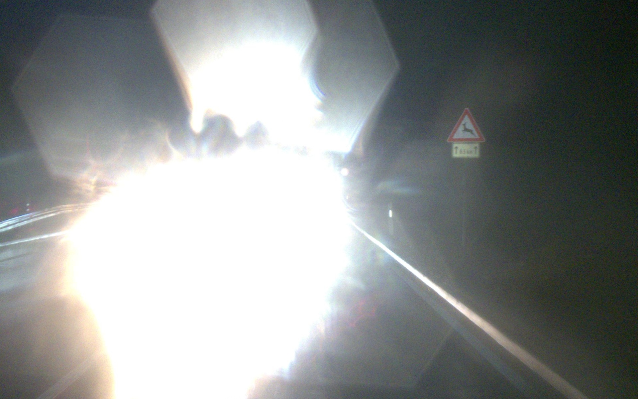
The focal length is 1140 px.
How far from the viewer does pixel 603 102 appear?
2070 cm

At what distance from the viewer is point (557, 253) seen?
16.8 metres

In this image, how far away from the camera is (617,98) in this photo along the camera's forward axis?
20229 millimetres

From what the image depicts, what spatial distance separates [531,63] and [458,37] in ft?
19.1

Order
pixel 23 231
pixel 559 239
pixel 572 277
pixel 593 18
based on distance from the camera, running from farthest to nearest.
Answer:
1. pixel 23 231
2. pixel 593 18
3. pixel 559 239
4. pixel 572 277

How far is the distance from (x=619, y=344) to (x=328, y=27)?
33.0 meters

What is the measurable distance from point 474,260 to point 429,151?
3070 millimetres

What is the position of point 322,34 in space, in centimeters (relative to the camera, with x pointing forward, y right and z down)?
(4361, 21, -612)

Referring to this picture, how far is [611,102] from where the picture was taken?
66.8 ft

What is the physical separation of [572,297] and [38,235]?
66.6 ft

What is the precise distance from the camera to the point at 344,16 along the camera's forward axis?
44.5 meters

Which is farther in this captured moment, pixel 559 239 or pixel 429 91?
pixel 429 91

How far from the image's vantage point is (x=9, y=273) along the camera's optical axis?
20.1 meters

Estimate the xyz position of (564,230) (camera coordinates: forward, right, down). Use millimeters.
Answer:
(20349, 4421, 629)

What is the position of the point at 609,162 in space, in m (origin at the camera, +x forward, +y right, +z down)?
(21.99, 5.65, -0.64)

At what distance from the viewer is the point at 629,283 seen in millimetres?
14341

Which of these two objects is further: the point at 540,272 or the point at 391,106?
the point at 391,106

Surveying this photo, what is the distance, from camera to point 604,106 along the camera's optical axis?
2016 centimetres

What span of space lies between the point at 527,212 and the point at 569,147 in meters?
1.77

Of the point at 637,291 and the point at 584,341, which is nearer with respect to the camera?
the point at 584,341

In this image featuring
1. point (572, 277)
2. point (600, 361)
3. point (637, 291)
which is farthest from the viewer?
point (572, 277)

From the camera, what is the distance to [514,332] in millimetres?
11381

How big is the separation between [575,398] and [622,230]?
8.74 meters
